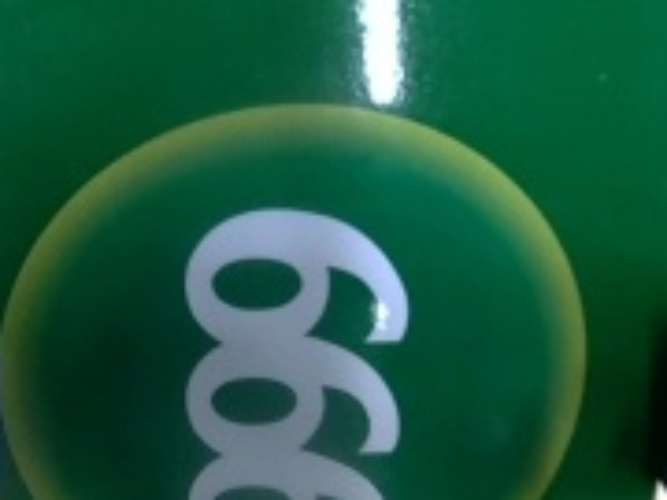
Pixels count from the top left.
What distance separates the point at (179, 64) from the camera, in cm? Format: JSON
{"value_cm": 6.7}
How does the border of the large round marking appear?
The border is a yellowish ring that fades softly inward into green.
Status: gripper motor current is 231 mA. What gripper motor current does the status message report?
The reported gripper motor current is 231 mA.
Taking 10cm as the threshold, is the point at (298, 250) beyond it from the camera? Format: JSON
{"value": false}
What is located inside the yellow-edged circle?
Pale, rounded characters
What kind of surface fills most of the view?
A glossy green surface
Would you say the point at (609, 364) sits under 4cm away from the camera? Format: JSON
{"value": false}
